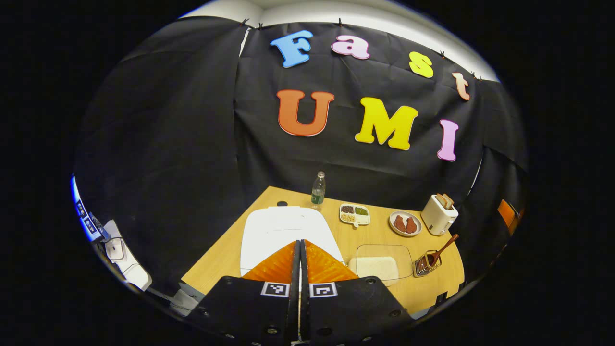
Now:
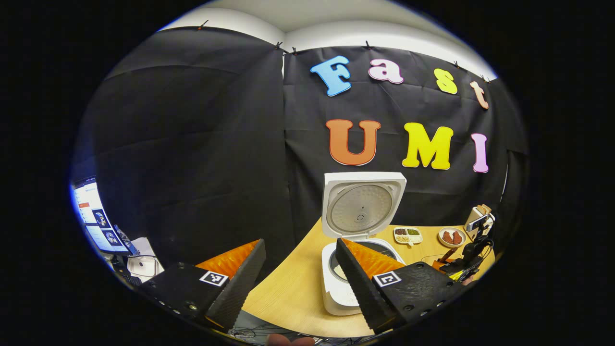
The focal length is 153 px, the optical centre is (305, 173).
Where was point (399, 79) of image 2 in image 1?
[365, 54]
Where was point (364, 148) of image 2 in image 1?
[314, 119]
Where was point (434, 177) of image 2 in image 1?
[390, 155]
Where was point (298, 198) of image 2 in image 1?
[246, 168]
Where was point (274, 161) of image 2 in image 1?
[222, 131]
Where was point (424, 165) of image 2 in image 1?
[380, 142]
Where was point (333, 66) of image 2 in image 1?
[295, 40]
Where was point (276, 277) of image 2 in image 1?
[214, 246]
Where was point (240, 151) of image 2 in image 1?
[189, 124]
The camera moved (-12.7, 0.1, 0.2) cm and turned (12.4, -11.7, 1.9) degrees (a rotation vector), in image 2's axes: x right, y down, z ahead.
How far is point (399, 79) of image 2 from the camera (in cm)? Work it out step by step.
Same point in image 1: (365, 54)
Lens distortion: too large to triangulate
Estimated depth ≈ 59.3 cm
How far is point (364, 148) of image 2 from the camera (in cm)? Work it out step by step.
Same point in image 1: (314, 119)
Lens distortion: too large to triangulate
Estimated depth ≈ 78.6 cm
